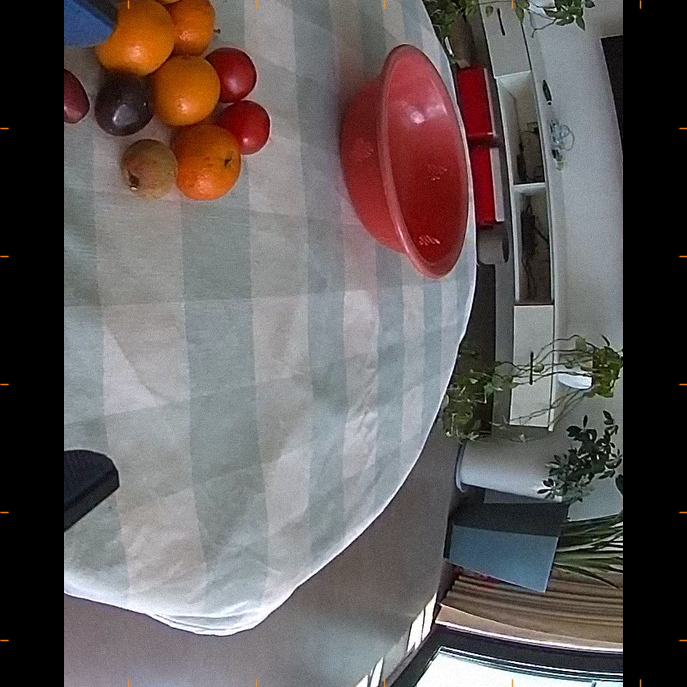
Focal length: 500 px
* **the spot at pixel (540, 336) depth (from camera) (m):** 1.9
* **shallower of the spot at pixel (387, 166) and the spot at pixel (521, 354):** spot at pixel (387, 166)
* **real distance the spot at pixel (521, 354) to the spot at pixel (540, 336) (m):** 0.1
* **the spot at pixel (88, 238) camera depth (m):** 0.2
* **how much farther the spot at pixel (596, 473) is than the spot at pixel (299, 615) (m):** 0.7
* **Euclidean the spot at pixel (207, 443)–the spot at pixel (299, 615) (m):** 1.3
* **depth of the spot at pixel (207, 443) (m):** 0.3
